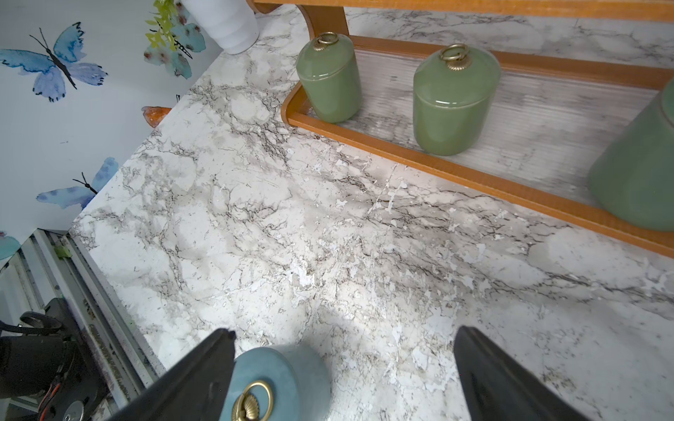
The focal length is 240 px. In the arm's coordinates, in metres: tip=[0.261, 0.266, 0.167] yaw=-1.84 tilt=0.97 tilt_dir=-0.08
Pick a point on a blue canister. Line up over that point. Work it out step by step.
Blue canister: pixel (279, 385)
Spot straight below the gripper: (387, 343)
Gap right in the image ≈ -0.069 m
Gap up in the image ≈ -0.024 m
Image right, in the arm's axes = (cos(yaw), sin(yaw)) = (cos(-1.84), sin(-1.84)) = (-0.266, -0.964)
Image up, in the arm's axes = (-sin(yaw), cos(yaw)) = (0.964, -0.266)
Move = gap right · image right + gap up · image up = -0.069 · (-0.266, -0.964) + (-0.024) · (0.964, -0.266) = (-0.005, 0.073) m
Goal = tip + move = (0.261, 0.266) + (-0.005, 0.073) = (0.256, 0.339) m
Distance to move = √((-0.005)² + 0.073²) = 0.073 m
Lined up before the move (within 0.02 m)? 0.073 ≥ 0.02, so no
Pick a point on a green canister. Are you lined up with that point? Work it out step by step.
Green canister: pixel (457, 78)
Spot straight below the gripper: (387, 343)
Gap right in the image ≈ 0.087 m
Gap up in the image ≈ 0.193 m
Image right, in the arm's axes = (cos(yaw), sin(yaw)) = (cos(-1.84), sin(-1.84)) = (-0.266, -0.964)
Image up, in the arm's axes = (-sin(yaw), cos(yaw)) = (0.964, -0.266)
Move = gap right · image right + gap up · image up = 0.087 · (-0.266, -0.964) + 0.193 · (0.964, -0.266) = (0.163, -0.135) m
Goal = tip + move = (0.261, 0.266) + (0.163, -0.135) = (0.424, 0.131) m
Distance to move = √(0.163² + (-0.135)²) = 0.212 m
Lined up (within 0.02 m)? 0.212 ≥ 0.02, so no
